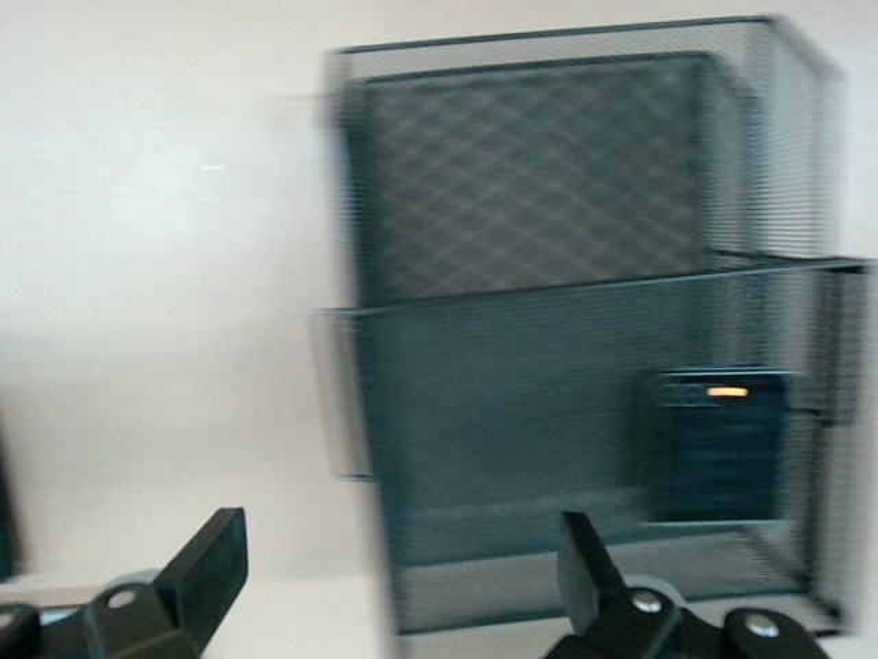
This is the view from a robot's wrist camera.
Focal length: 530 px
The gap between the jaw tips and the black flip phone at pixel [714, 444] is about 17.8 cm.
